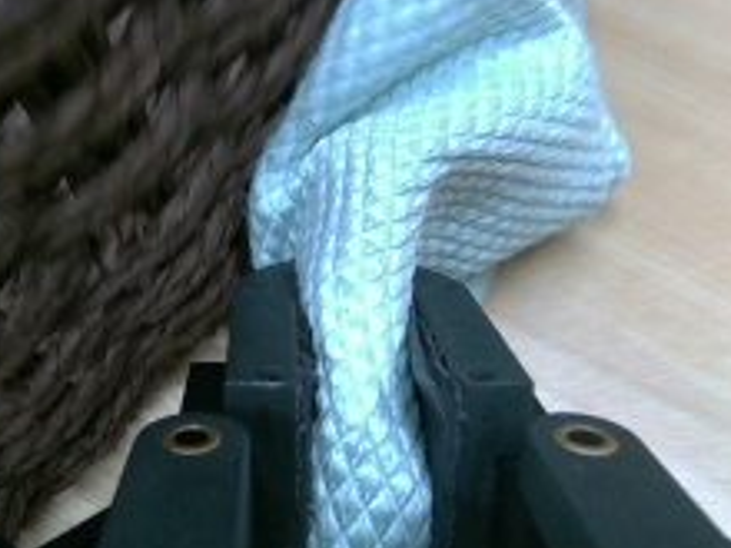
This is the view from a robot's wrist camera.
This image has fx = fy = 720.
1. Distance of the cloth @ 443,114 from the lens in cm? Round it. Reply in plain English.
About 9 centimetres from the camera.
2. Please tell me whether pixel 333,297 or pixel 689,466 is farther from the camera. Reply in plain English.
It would be pixel 689,466.
3. What's the range from the camera to pixel 686,327 in cm? Round it. Reply in plain English.
Roughly 13 centimetres from the viewpoint.
4. I'm trying to figure out if pixel 137,370 or pixel 360,426 is closer to the camera. Which? Reply in plain English.
Pixel 360,426.
5. From where this photo was taken, how far away is pixel 490,476 in cm? Round it. Reply in plain English.
The camera is 8 centimetres from pixel 490,476.
6. distance camera pixel 367,386
[cm] Round it. Reply in plain English.
Estimated at 8 centimetres.
7. For the log: distance between pixel 490,476 and the cloth @ 443,114 in cm? Round it. Reply in plain English.
Somewhere around 4 centimetres.
